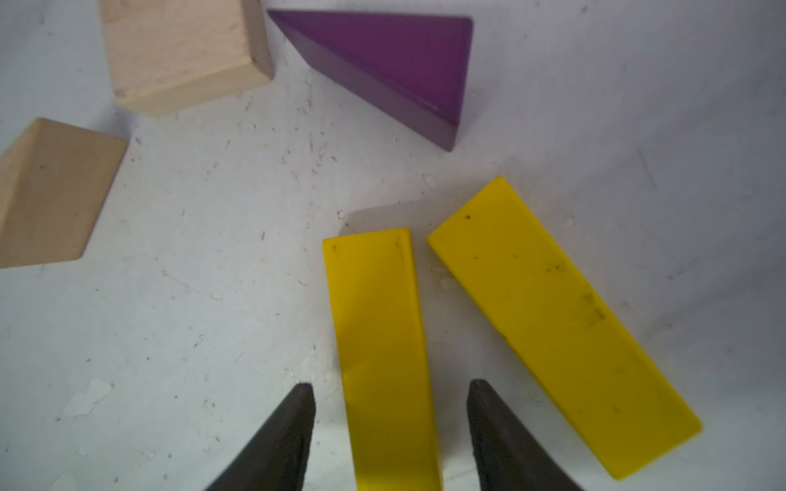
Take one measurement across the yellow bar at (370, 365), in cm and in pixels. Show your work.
Actual span ≈ 3.1 cm
Opposite edges: (340, 370), (427, 358)
Span in the image = sqrt((427 - 340)^2 + (370 - 358)^2) = 88 px
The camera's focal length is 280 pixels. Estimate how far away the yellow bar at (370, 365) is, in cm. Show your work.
Depth = focal length * actual span / span in the image = 280 * 3.1 / 88 = 9.9 cm
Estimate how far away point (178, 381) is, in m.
0.126
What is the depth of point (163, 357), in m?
0.127
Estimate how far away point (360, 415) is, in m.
0.097
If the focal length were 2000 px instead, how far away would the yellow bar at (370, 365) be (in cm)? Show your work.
Depth = focal length * actual span / span in the image = 2000 * 3.1 / 88 = 70.5 cm
